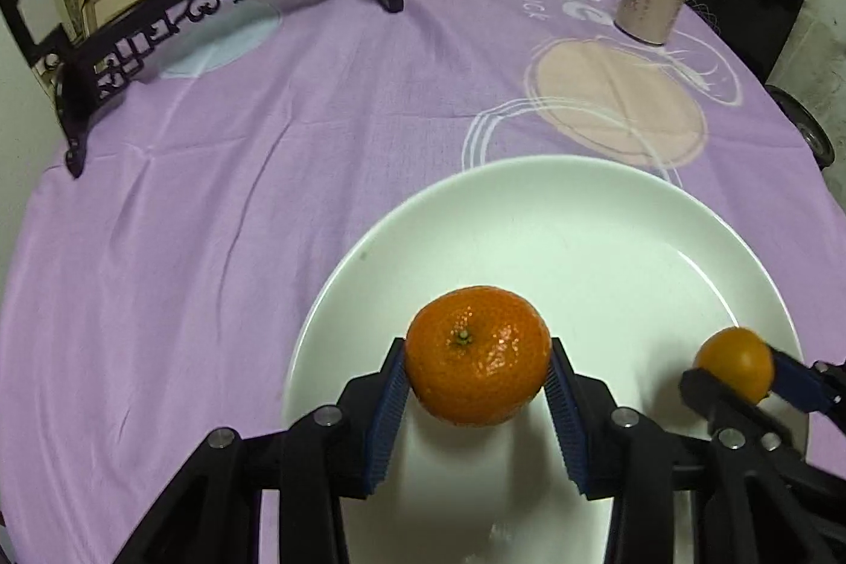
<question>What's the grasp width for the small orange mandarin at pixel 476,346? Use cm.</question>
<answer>4.2 cm</answer>
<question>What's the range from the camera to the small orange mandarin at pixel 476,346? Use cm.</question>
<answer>9.8 cm</answer>
